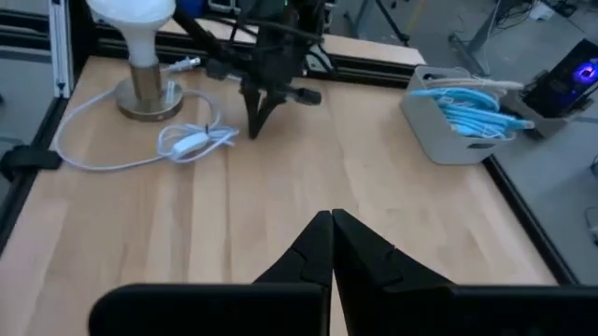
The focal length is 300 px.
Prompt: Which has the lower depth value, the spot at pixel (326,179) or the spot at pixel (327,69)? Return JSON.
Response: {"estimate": "spot at pixel (326,179)"}

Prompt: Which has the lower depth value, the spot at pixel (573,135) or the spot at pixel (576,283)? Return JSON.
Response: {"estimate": "spot at pixel (576,283)"}

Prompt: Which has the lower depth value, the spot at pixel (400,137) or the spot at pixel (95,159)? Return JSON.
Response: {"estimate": "spot at pixel (95,159)"}

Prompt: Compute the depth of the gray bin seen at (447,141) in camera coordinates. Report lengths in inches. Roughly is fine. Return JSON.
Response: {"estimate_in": 20}

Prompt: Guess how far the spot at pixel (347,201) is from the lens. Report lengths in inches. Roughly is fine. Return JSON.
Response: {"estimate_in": 18}

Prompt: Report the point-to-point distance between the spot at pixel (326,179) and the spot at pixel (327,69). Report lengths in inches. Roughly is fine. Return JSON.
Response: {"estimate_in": 11}

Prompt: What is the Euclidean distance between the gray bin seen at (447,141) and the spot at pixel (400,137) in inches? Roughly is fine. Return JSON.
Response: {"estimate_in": 4}

